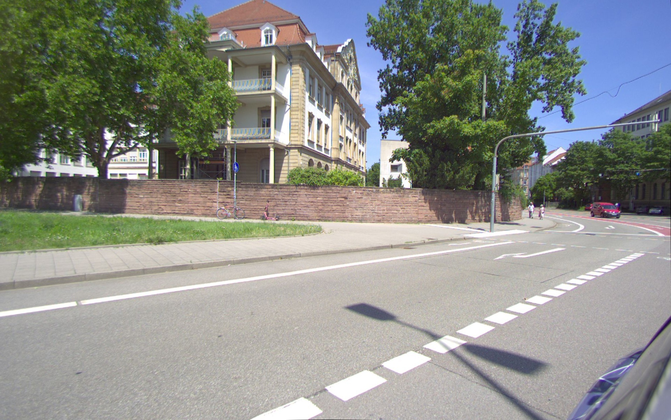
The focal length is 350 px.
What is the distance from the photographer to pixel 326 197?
71.2 ft

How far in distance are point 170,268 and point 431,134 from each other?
20228 mm

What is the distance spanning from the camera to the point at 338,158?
44.4 m

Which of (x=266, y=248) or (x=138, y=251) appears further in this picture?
(x=266, y=248)

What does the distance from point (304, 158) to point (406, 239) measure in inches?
891

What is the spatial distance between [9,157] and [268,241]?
27196 mm

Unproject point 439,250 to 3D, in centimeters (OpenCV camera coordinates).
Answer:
(361, 141, 1155)

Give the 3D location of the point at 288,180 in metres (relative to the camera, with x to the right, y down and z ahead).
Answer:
(-2.71, -1.60, 22.33)

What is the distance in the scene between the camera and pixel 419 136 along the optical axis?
85.8ft

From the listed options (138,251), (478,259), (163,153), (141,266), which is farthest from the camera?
(163,153)

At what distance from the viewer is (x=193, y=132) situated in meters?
23.1

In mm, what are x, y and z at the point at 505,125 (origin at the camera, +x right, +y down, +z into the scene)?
(10539, -4651, 20988)

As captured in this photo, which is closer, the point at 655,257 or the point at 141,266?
the point at 141,266

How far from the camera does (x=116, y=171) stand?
67502mm

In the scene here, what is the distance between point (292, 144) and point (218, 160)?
27.7ft

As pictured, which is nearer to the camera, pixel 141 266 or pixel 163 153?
pixel 141 266

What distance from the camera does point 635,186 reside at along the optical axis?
63.3m

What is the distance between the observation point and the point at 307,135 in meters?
35.6

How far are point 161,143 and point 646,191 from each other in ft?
279

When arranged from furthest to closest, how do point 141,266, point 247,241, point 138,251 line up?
point 247,241 → point 138,251 → point 141,266

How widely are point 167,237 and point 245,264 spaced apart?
11.3 feet

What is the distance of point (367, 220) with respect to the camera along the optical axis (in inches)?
877

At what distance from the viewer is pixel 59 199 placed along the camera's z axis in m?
25.0
